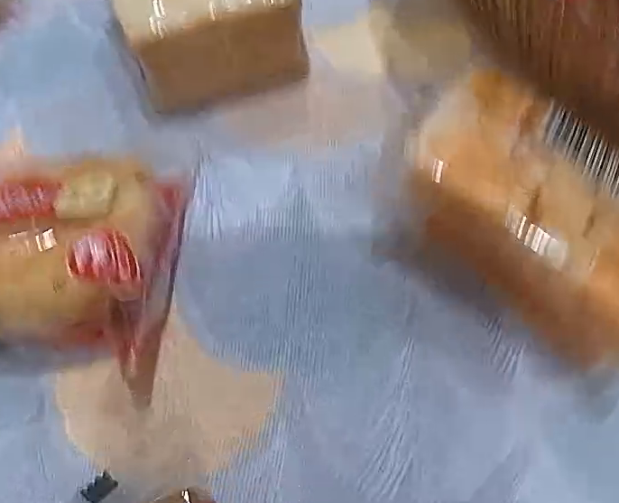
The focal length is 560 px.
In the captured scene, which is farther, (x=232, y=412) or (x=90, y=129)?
(x=90, y=129)

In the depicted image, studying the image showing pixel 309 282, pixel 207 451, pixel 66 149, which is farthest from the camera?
pixel 66 149

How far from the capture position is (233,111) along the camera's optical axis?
0.581 feet

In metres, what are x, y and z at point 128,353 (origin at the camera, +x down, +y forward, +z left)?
(0.024, 0.128, 0.044)

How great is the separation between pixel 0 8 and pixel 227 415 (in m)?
0.203

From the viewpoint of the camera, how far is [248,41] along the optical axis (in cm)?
16.4

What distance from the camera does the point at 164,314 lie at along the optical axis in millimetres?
142

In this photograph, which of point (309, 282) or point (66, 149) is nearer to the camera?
point (309, 282)

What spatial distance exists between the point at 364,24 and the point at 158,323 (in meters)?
0.136

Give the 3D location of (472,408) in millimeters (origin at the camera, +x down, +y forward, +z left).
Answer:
(36, 131, -42)

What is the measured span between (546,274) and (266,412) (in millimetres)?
75

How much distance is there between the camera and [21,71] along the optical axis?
194 mm

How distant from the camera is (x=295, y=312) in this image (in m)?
0.142

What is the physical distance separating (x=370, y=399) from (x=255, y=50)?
0.109 meters

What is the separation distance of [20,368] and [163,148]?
8.1cm

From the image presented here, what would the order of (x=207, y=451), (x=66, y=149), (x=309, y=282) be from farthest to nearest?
(x=66, y=149) → (x=309, y=282) → (x=207, y=451)

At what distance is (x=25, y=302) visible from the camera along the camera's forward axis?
0.116 meters

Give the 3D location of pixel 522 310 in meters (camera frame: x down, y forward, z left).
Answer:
(0.012, 0.135, -0.055)

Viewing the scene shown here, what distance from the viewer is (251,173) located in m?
0.165

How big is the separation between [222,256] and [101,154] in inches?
2.25

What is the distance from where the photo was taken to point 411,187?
0.134 metres

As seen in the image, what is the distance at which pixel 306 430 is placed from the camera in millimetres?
128
